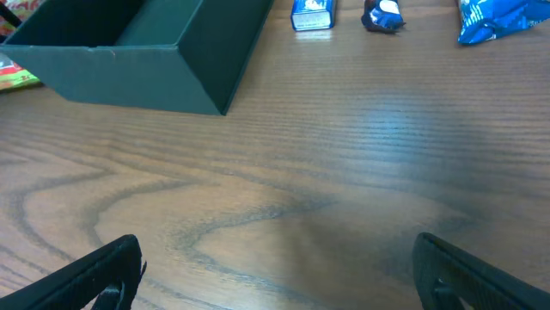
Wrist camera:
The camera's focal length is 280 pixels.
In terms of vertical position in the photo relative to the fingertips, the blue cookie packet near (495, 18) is further up.
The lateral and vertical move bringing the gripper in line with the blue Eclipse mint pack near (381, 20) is 3.6 in to the right and 3.0 in up.
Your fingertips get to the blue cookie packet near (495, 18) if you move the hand 6.2 in to the right, 3.0 in up and 5.8 in forward.
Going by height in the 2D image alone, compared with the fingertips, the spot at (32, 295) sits lower.
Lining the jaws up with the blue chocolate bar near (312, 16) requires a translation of 1.4 in to the right and 3.1 in up.
